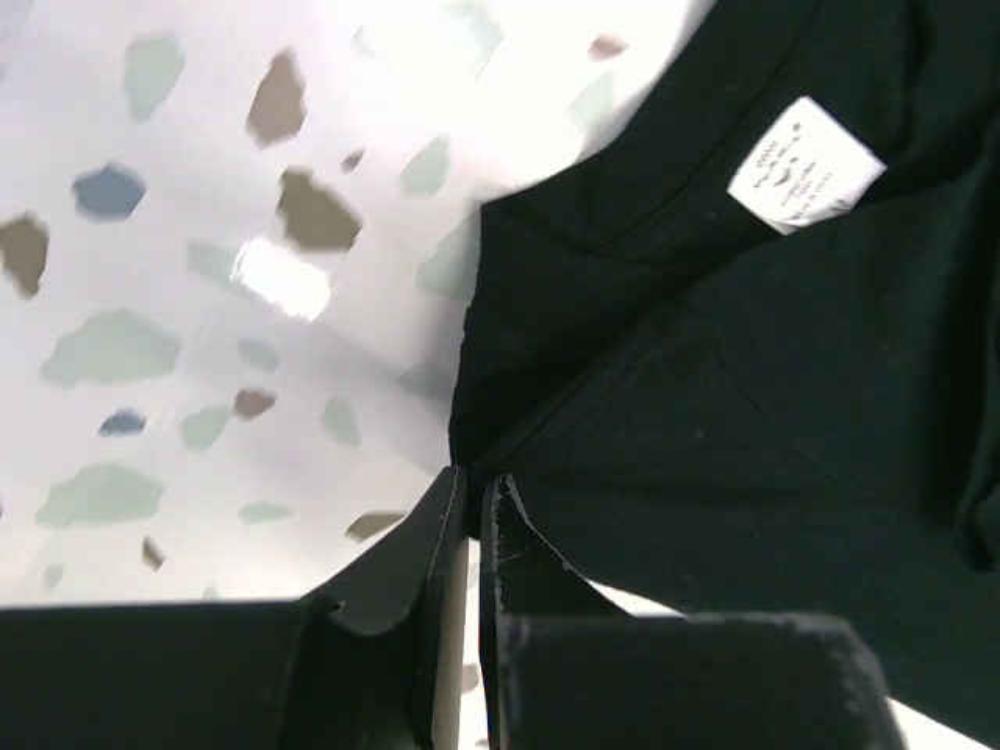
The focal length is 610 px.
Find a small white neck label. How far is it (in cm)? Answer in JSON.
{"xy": [807, 172], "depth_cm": 16.4}
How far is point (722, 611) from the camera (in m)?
0.210
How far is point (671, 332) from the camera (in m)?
0.174
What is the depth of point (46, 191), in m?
0.142
